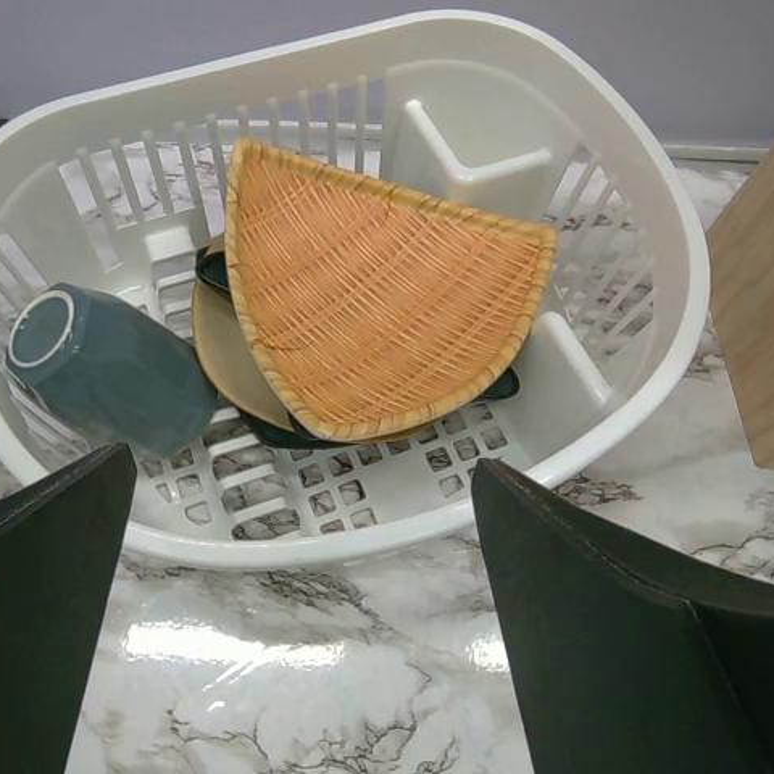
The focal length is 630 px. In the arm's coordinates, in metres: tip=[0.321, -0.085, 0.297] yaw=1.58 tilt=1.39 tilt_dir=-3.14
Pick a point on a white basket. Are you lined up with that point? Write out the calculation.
White basket: at (499, 121)
Where the gripper would land if lowered straight down: (311, 645)
Offset right in the picture ≈ 0.136 m
Offset up in the picture ≈ 0.340 m
Picture right, in the arm's axes = (cos(yaw), sin(yaw)) = (cos(1.58), sin(1.58)) = (-0.009, 1.000)
Picture up, in the arm's axes = (-sin(yaw), cos(yaw)) = (-1.000, -0.009)
Move = offset right × picture right + offset up × picture up = 0.136 × (-0.009, 1.000) + 0.340 × (-1.000, -0.009) = (-0.341, 0.133) m
Goal = tip + move = (0.321, -0.085) + (-0.341, 0.133) = (-0.020, 0.048) m
Distance to move = √((-0.341)² + 0.133²) = 0.366 m
Lined up (within 0.02 m)? 0.366 ≥ 0.02, so no
